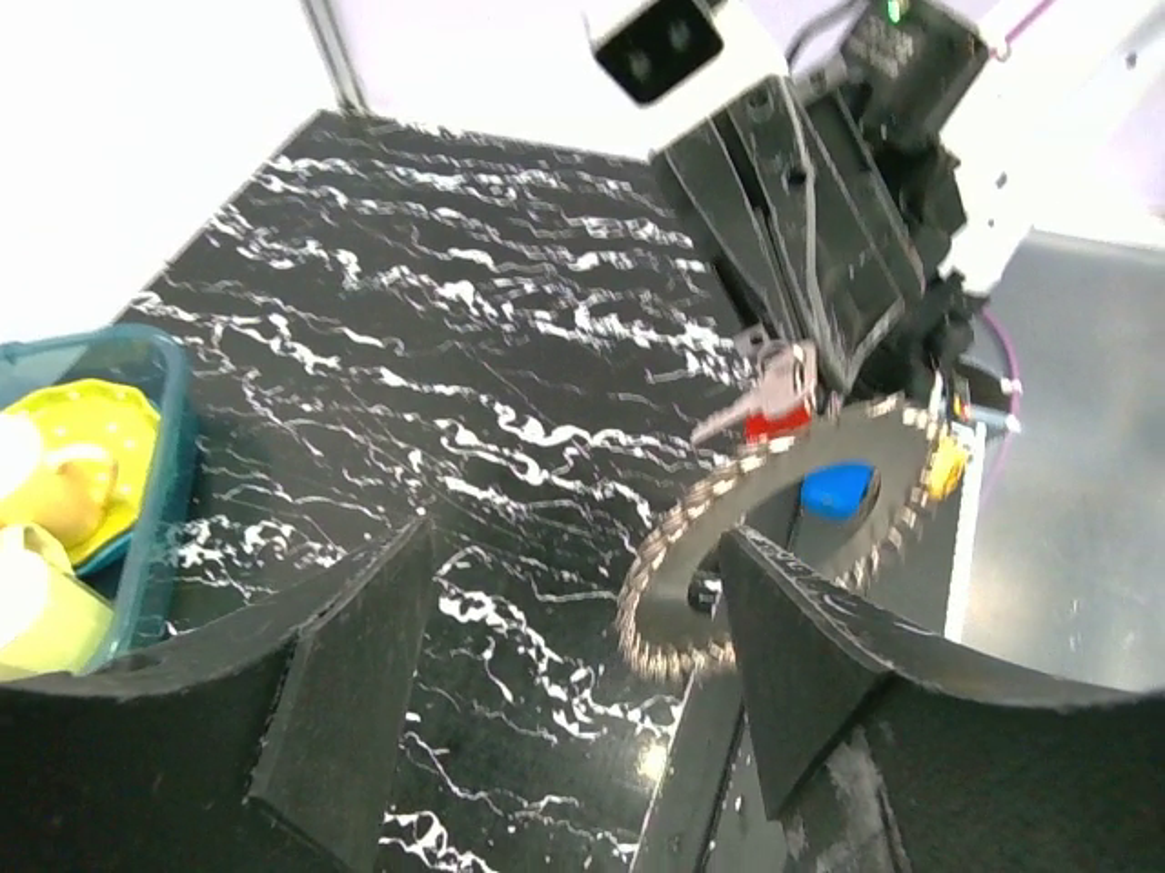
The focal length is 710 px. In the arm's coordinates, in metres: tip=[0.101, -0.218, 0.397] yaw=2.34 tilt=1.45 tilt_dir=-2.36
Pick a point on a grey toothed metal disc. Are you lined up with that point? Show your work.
Grey toothed metal disc: at (754, 473)
Where the gripper would land, going straight down: (628, 792)
Error right in the picture ~ 0.050 m
Error up in the picture ~ 0.052 m
Picture right, in the arm's axes = (cos(yaw), sin(yaw)) = (cos(2.34), sin(2.34)) = (-0.696, 0.718)
Picture up, in the arm's axes = (-sin(yaw), cos(yaw)) = (-0.718, -0.696)
Move = error right * picture right + error up * picture up = 0.050 * (-0.696, 0.718) + 0.052 * (-0.718, -0.696) = (-0.072, 0.000) m
New position = tip + move = (0.101, -0.218) + (-0.072, 0.000) = (0.029, -0.218) m
Distance to move = sqrt((-0.072)**2 + 0.000**2) = 0.072 m
Lined up (within 0.02 m)? 0.072 >= 0.02, so no
